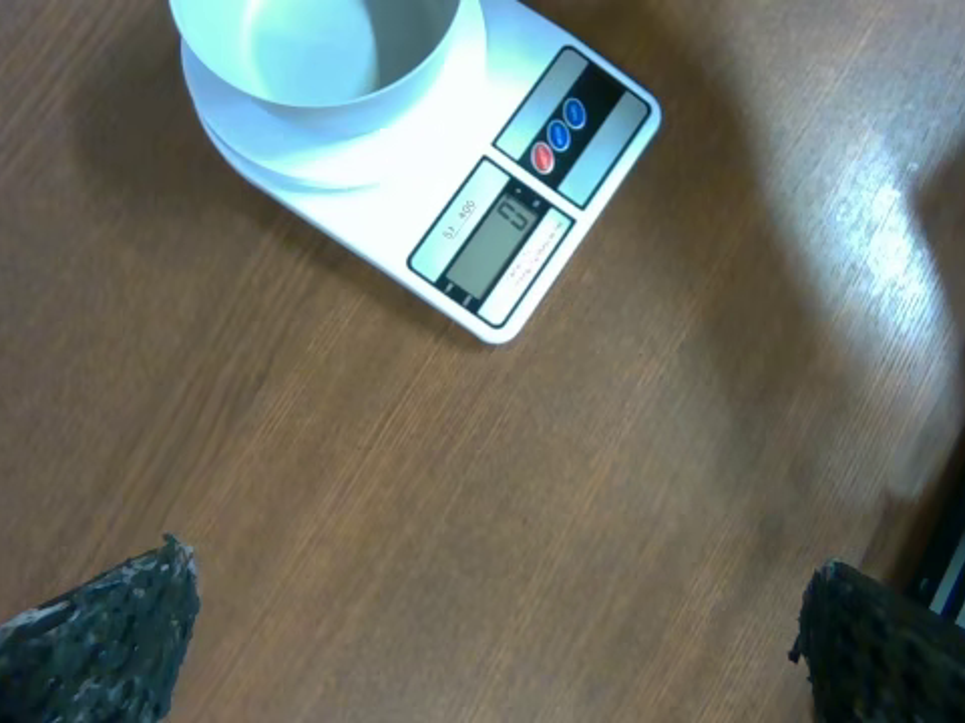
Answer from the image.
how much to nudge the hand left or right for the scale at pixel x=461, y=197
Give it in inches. 0.9 in to the left
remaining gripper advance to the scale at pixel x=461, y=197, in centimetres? 24.6 cm
